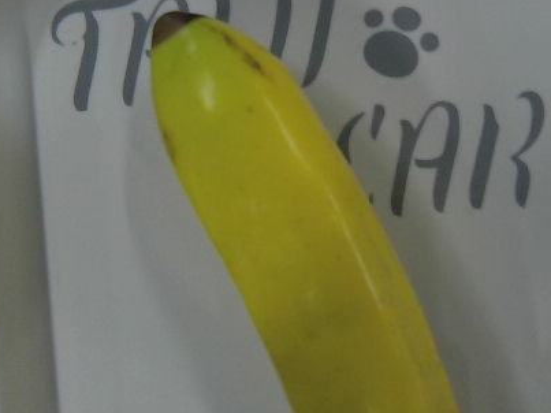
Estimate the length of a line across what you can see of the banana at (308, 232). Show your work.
Real size ~ 3.5 cm
Edge pixels: (229, 270), (370, 204)
Size in pixels = sqrt((370 - 229)**2 + (270 - 204)**2) = 156 px
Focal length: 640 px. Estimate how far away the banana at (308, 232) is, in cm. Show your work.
Depth = focal length * real size / size in pixels = 640 * 3.5 / 156 = 14.4 cm
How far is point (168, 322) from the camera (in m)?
0.168
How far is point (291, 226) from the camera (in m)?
0.134
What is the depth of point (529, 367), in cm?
16.1
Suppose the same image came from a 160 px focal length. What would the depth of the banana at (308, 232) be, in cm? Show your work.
Depth = focal length * real size / size in pixels = 160 * 3.5 / 156 = 3.6 cm
